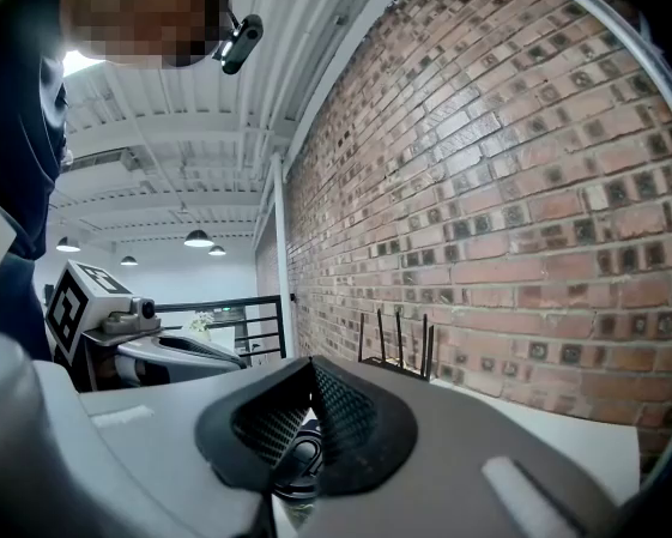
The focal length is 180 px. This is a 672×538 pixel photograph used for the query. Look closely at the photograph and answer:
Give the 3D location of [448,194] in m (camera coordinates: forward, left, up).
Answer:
(0.460, -0.327, 0.211)

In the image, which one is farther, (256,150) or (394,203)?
(256,150)

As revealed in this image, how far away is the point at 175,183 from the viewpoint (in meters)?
2.081

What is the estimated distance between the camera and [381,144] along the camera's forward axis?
25.67 inches

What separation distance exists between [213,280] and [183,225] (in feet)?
4.716

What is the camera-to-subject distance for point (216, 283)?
3491 mm

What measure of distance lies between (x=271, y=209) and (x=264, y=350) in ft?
7.234

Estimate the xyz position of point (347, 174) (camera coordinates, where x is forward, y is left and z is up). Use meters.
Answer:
(0.878, -0.069, 0.493)

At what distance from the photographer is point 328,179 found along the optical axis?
1050 mm

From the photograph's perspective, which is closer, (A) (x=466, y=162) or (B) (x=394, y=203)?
(A) (x=466, y=162)

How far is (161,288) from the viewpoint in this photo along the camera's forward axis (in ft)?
9.458

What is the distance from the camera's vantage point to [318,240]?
1240mm

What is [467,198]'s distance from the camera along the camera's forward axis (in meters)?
0.412

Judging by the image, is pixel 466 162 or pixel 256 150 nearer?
pixel 466 162

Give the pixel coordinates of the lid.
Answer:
[296,465]

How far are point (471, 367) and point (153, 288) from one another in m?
4.965

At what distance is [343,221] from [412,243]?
45.7 cm

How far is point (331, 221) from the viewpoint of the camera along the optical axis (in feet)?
3.486
